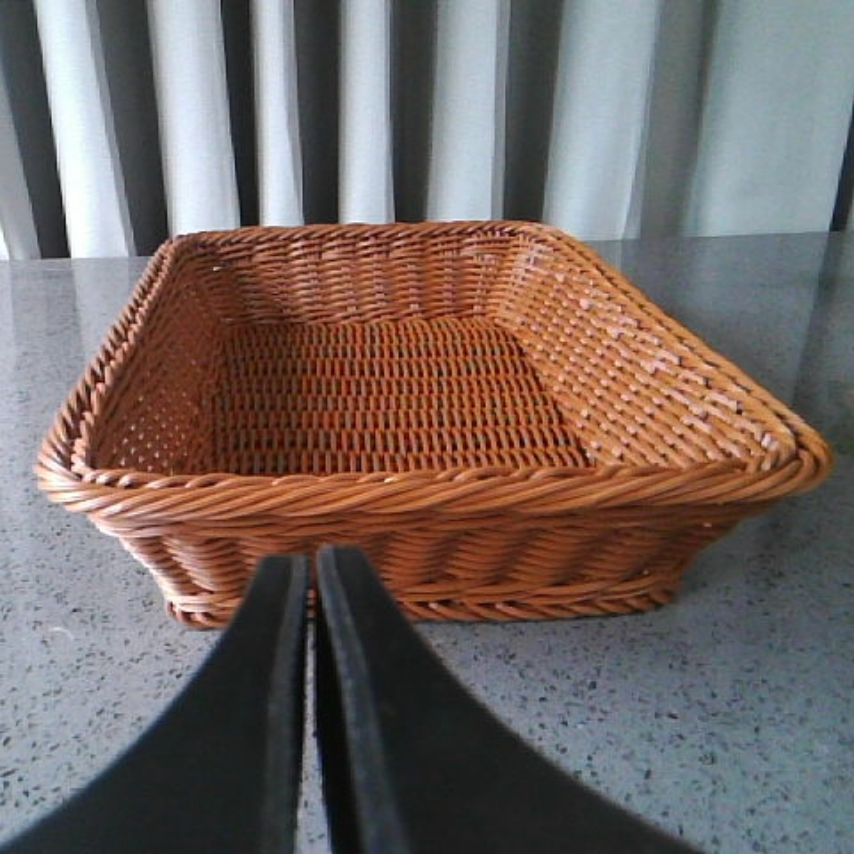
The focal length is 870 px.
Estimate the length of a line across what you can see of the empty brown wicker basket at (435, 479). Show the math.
Actual span ~ 24.4 cm
Edge pixels: (51, 431), (795, 413)
Span in pixels = sqrt((795 - 51)**2 + (431 - 413)**2) = 744 px
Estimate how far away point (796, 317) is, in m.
0.578
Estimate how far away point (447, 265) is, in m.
0.543
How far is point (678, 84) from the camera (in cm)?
72.5
